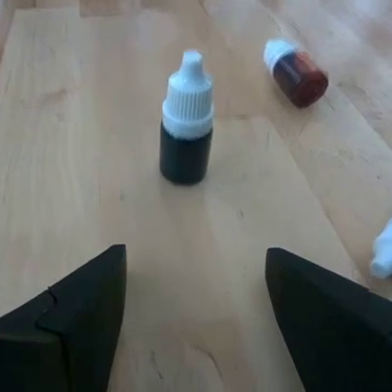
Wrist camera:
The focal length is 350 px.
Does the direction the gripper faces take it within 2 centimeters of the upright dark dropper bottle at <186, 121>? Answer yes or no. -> No.
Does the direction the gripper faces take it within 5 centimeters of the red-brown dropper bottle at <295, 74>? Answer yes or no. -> No.
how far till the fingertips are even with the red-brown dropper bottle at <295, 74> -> Approximately 78 millimeters.
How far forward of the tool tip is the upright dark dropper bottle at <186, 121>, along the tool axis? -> Approximately 21 millimeters.
